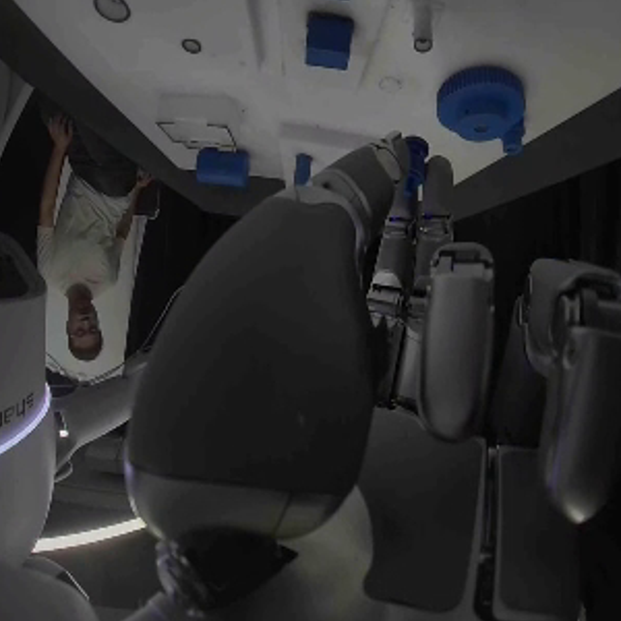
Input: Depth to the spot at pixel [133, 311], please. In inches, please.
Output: 70.2
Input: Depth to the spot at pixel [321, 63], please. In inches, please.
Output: 4.4
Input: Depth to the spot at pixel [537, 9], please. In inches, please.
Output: 2.7
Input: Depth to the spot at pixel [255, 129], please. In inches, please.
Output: 9.7
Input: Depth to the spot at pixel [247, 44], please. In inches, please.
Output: 5.0
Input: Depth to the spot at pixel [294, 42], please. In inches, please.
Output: 4.8
